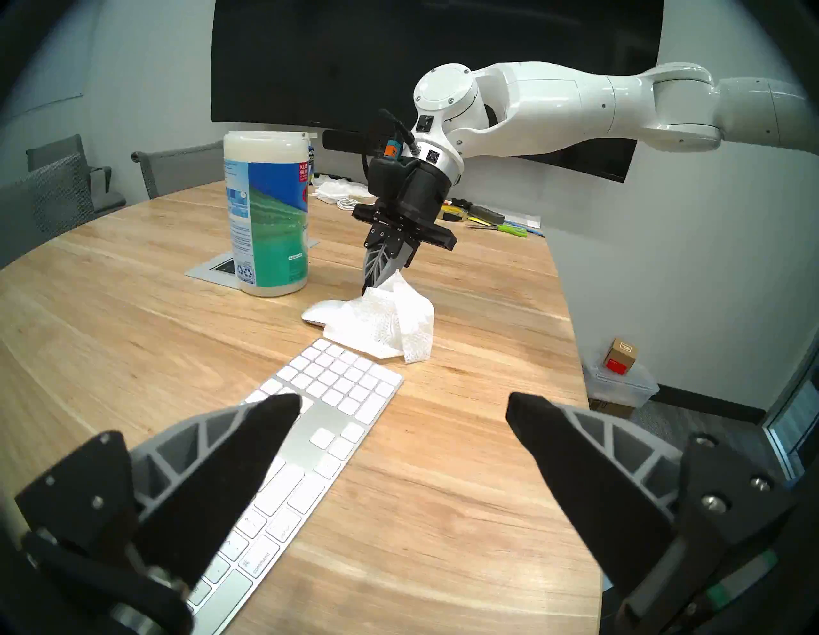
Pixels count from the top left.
Query: Toward the rumpled white wipe in the image: is the tall wipe canister moved up or down?
Result: down
Query: Move the tall wipe canister, not the camera: which way, horizontally, gets it centred in the image?
Result: right
Query: The tall wipe canister narrower than 20 cm? True or false?
Result: true
Query: For moving the white keyboard @ (337, 385) to the tall wipe canister, state the direction in the image: up or down.
Result: up
Query: Please state how far the glossy white mouse @ (322, 312) has to travel left/right, up/down and forward/back, in directions relative to the camera, to get to the tall wipe canister @ (269, 213). (Unit: centimeters)
Result: left: 6.2 cm, up: 12.4 cm and back: 2.5 cm
